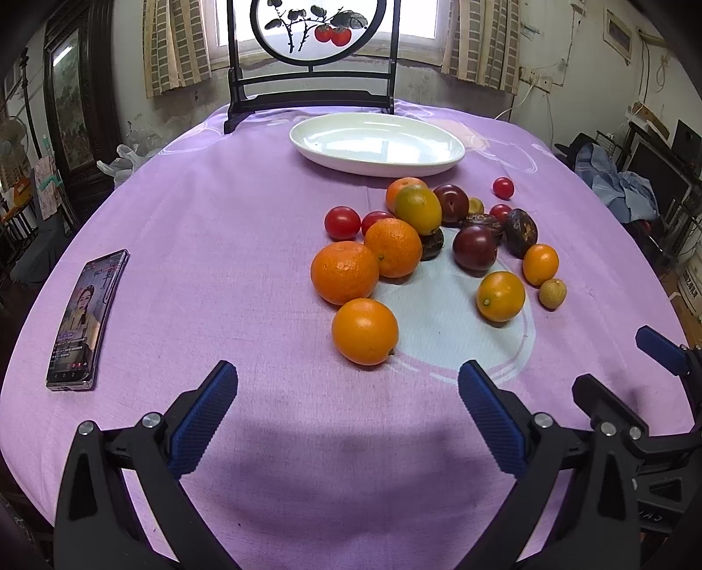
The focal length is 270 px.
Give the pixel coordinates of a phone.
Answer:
(85, 320)

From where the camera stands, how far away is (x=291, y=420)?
0.449 feet

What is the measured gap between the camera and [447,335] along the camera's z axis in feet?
0.57

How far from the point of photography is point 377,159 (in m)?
0.34

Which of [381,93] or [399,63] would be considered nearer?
[399,63]

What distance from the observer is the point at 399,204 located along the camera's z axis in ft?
0.65

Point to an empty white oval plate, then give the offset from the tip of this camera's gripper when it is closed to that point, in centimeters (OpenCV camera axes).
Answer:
(376, 144), offset (4.7, -26.2, 24.7)

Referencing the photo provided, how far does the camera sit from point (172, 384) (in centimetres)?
14.3

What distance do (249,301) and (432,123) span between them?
0.52 meters

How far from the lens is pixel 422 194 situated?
0.19m

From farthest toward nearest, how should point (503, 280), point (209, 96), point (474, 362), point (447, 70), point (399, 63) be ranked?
point (209, 96) → point (399, 63) → point (447, 70) → point (503, 280) → point (474, 362)

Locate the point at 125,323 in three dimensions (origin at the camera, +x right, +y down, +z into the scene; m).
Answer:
(-0.186, 0.029, 0.170)

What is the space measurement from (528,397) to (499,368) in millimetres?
30

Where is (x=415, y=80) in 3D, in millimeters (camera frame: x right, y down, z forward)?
(292, -891, 874)

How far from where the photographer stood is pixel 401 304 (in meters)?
0.19

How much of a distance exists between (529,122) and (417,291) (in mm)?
1356

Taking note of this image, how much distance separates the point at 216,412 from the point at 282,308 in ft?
0.35

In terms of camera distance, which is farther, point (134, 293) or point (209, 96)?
point (209, 96)

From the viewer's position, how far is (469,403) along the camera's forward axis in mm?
97
